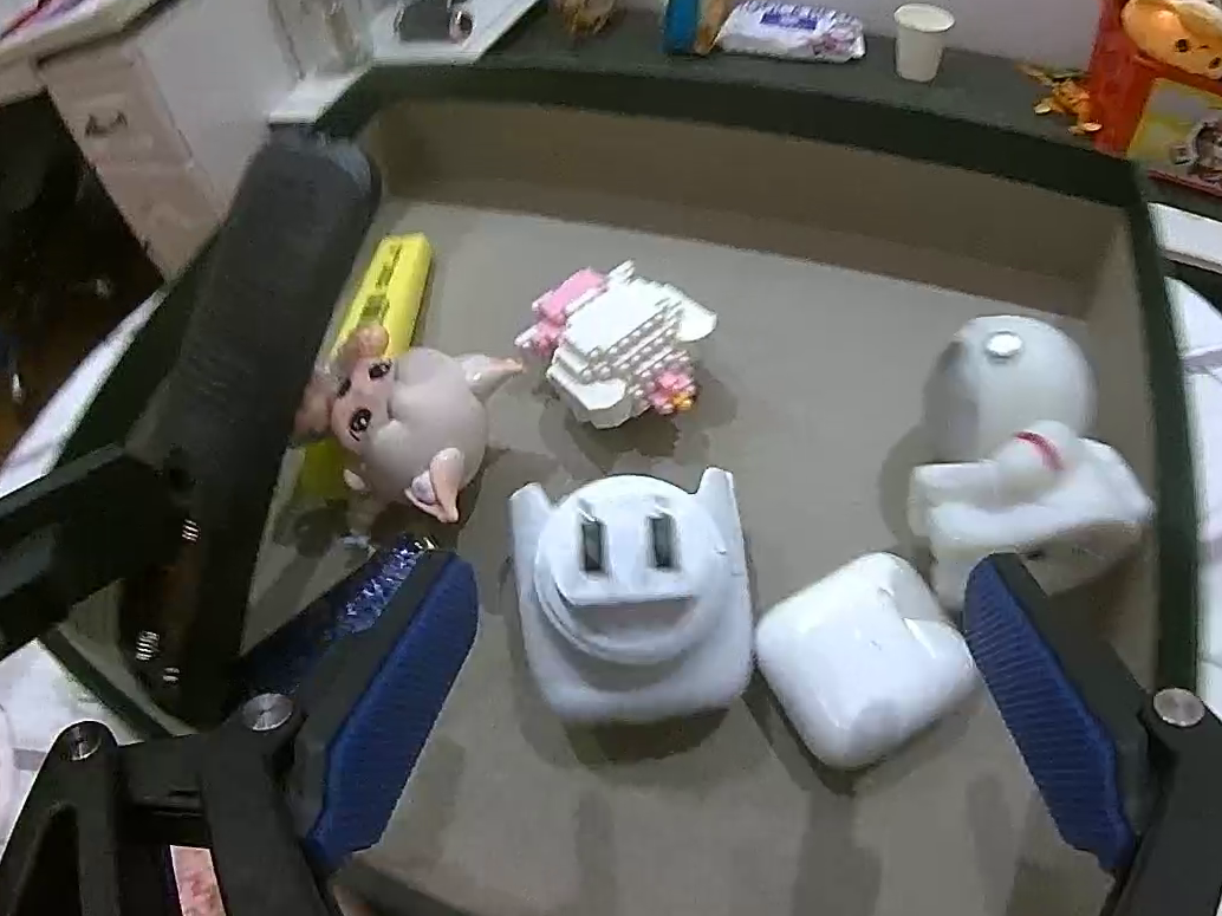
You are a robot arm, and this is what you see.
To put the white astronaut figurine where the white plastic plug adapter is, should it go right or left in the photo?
Left.
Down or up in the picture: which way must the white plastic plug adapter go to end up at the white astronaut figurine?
Up.
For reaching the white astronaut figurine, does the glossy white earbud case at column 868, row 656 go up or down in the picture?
Up.
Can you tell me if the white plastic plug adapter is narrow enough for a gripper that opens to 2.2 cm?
No.
